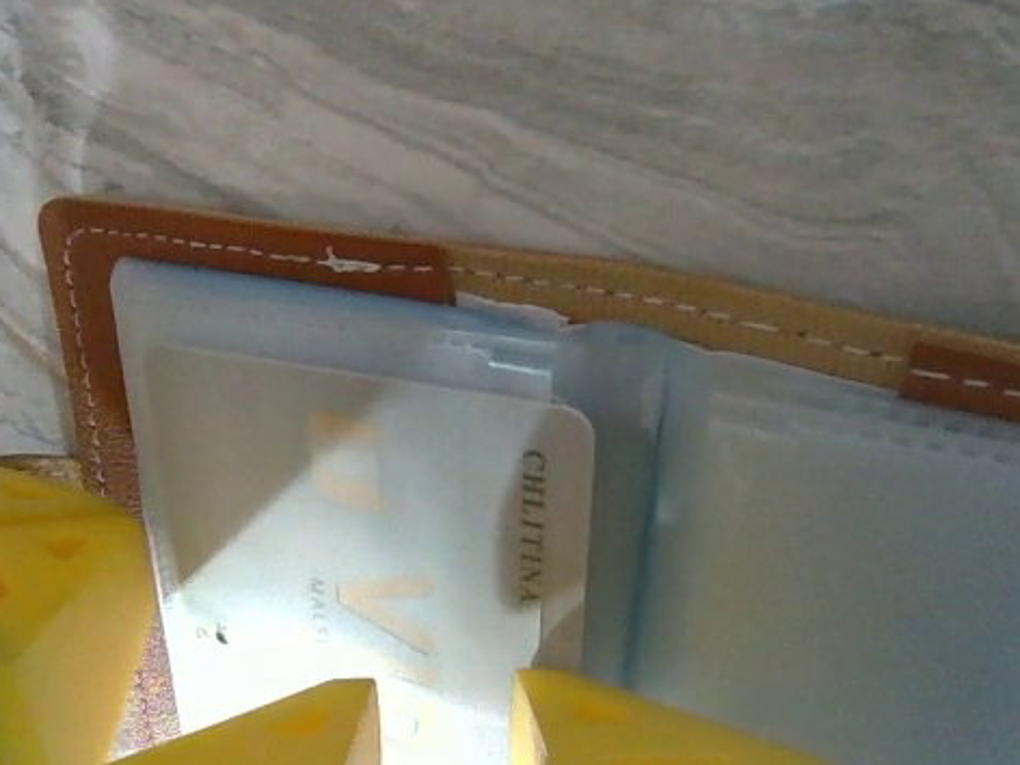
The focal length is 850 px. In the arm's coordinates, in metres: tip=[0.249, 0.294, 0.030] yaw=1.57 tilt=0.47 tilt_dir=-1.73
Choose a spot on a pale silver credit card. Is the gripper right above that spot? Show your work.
Pale silver credit card: at (353, 524)
Where the gripper would land: (471, 680)
Offset right in the picture ≈ -0.015 m
Offset up in the picture ≈ 0.018 m
Picture right, in the arm's axes = (cos(yaw), sin(yaw)) = (cos(1.57), sin(1.57)) = (0.001, 1.000)
Picture up, in the arm's axes = (-sin(yaw), cos(yaw)) = (-1.000, 0.001)
Move = offset right * picture right + offset up * picture up = -0.015 * (0.001, 1.000) + 0.018 * (-1.000, 0.001) = (-0.018, -0.015) m
Target = tip + move = (0.249, 0.294) + (-0.018, -0.015) = (0.231, 0.279) m
Distance to move = sqrt((-0.018)^2 + (-0.015)^2) = 0.023 m
Lined up (within 0.02 m)? 0.023 >= 0.02, so no
